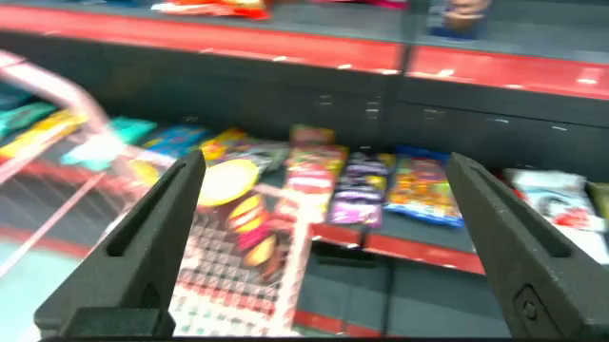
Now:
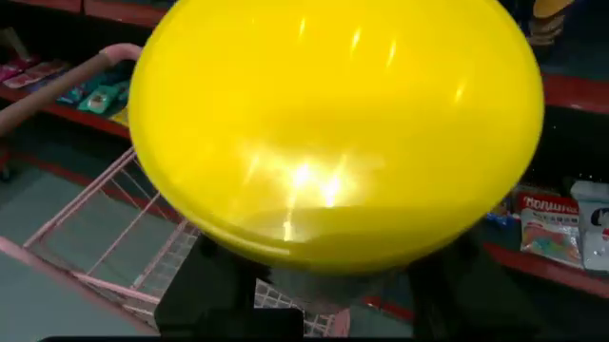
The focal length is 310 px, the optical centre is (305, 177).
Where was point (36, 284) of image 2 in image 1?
out of view
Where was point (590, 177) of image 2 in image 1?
[530, 167]
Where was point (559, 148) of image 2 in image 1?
[501, 141]
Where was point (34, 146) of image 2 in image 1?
out of view
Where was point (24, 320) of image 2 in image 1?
out of view
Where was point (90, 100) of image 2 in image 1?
out of view
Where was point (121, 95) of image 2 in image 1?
[26, 121]
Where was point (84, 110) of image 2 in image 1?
out of view
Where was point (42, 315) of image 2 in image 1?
out of view
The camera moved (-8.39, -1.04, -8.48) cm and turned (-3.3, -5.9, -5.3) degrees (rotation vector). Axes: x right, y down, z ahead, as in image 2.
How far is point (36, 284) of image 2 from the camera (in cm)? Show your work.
In image 1: out of view, so can't triangulate
Depth by eye ≈ 121.4 cm
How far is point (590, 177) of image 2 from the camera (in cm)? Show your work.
In image 1: (530, 167)
Lens distortion: small
With the camera's turn undone = (530, 167) rotated by (3.3, 5.9, 5.3) degrees = (584, 172)
Parallax in x = 584 − 590 = -6 px, too small to triangulate
Depth by eye ≈ 83.6 cm
